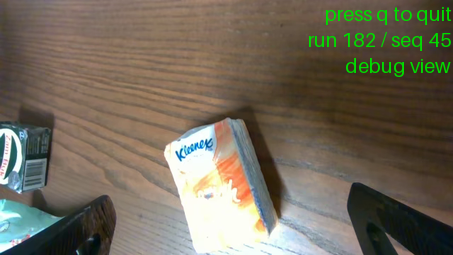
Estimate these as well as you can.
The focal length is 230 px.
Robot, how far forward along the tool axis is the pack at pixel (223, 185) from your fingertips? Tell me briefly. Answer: I'd say 3.7 cm.
